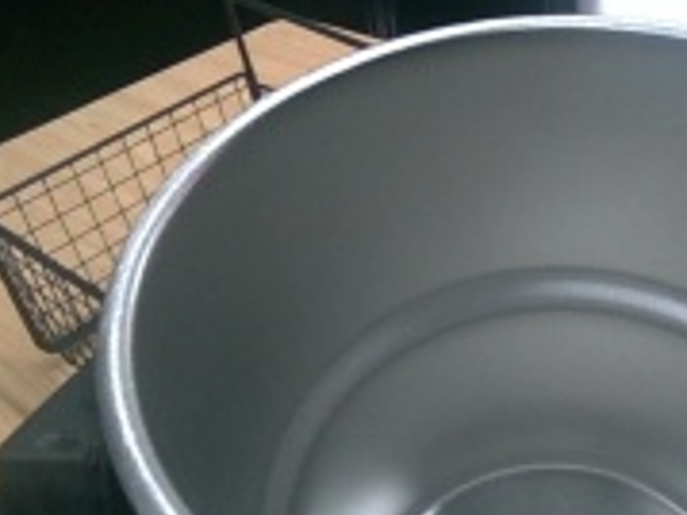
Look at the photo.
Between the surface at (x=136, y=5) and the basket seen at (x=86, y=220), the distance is 38.2 inches.
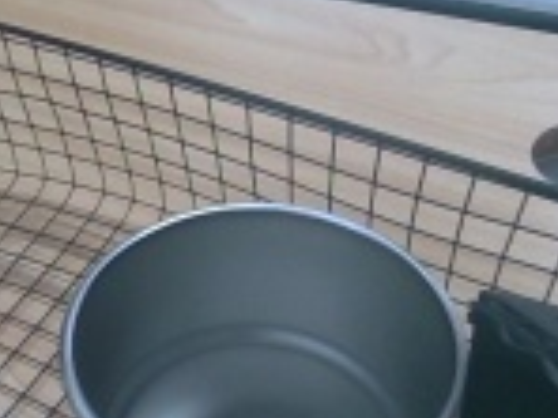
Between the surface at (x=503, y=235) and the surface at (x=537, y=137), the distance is 2.6 inches.
